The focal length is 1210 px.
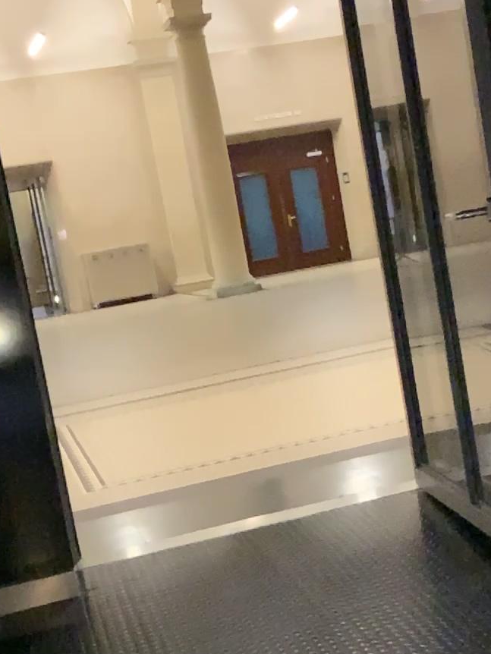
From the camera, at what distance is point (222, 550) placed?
4292mm

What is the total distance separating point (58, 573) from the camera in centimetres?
400

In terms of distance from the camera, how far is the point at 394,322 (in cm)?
464

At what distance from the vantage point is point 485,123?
10.7 ft

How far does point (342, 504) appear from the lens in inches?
183

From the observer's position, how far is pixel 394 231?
14.6 ft

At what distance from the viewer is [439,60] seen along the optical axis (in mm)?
4206

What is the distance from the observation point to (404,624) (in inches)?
133
